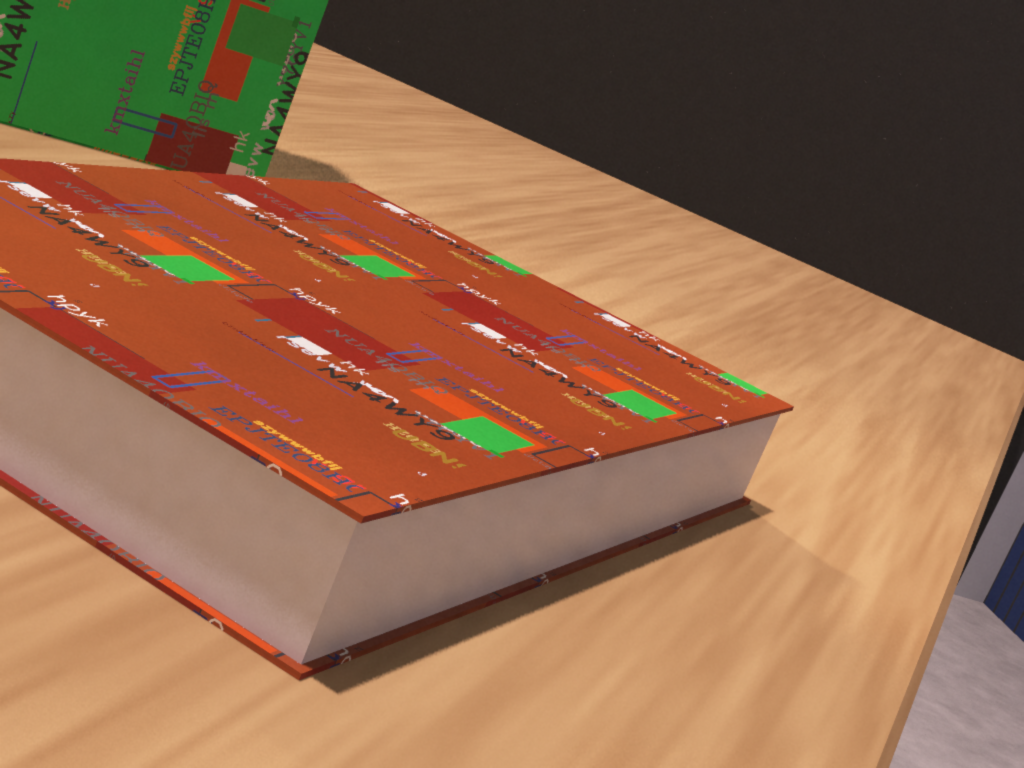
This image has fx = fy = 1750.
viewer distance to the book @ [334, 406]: 24.9cm.
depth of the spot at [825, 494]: 40.7cm.
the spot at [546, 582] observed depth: 28.3cm.
